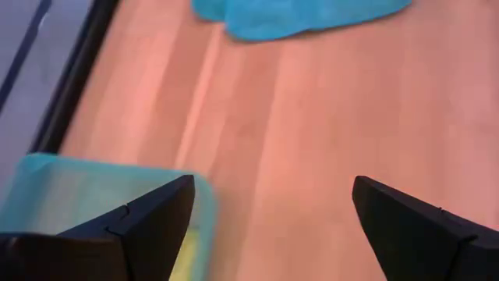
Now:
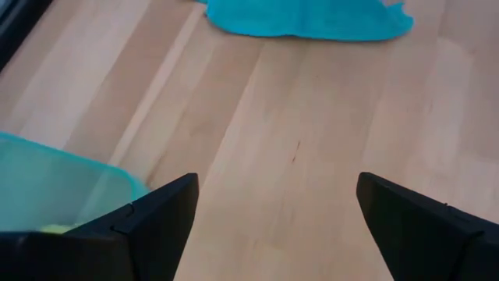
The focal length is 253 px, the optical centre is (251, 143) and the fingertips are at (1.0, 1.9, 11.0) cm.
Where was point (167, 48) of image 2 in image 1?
[199, 67]
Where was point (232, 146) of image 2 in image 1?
[275, 144]
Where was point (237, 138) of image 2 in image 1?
[277, 136]
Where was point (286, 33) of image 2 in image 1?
[301, 29]
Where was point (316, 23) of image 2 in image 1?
[327, 13]
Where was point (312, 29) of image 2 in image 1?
[324, 19]
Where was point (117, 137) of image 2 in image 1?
[176, 149]
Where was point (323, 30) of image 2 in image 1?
[336, 17]
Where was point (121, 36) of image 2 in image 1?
[160, 64]
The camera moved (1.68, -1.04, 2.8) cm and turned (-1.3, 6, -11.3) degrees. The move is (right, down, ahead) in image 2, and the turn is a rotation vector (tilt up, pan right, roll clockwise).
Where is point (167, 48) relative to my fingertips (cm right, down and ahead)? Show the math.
Same point in image 1: (199, 67)
Lens distortion: small
With the camera's turn undone = (199, 67) rotated by (1.3, -6, 11.3) degrees = (188, 47)
Parallax in x = 188 - 167 = 21 px
Pixels from centre = 188 - 251 = -63 px
Depth = (focal length × move right - pixels from centre × move ahead) / parallax = (253 × 1.68 - (-63) × 2.8) / 21 = (425.04 - (-176.4)) / 21 = 601.44 / 21 = 28.6 cm
Right of the camera = (x - centre x) × depth / focal length = (167 - 251) × 28.6 / 253 = -9.5 cm
Down from the camera = (y - centre y) × depth / focal length = (48 - 143) × 28.6 / 253 = -10.7 cm
From the fingertips = (right, down, depth) - fingertips = (-9.5, -10.7, 28.6) - (1.0, 1.9, 11.0) = (-10.5, -12.6, 17.6) cm
Between the fingers? no
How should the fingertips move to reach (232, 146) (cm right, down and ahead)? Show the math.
Same point in image 1: (275, 144)
Lens distortion: small
With the camera's turn undone = (275, 144) rotated by (1.3, -6, 11.3) degrees = (249, 140)
Parallax in x = 249 - 232 = 17 px
Pixels from centre = 249 - 251 = -2 px
Depth = (focal length × move right - pixels from centre × move ahead) / parallax = (253 × 1.68 - (-2) × 2.8) / 17 = (425.04 - (-5.6)) / 17 = 430.64 / 17 = 25.3 cm
Right of the camera = (x - centre x) × depth / focal length = (232 - 251) × 25.3 / 253 = -1.9 cm
Down from the camera = (y - centre y) × depth / focal length = (146 - 143) × 25.3 / 253 = 0.3 cm
From the fingertips = (right, down, depth) - fingertips = (-1.9, 0.3, 25.3) - (1.0, 1.9, 11.0) = (-2.9, -1.6, 14.3) cm
Between the fingers? no
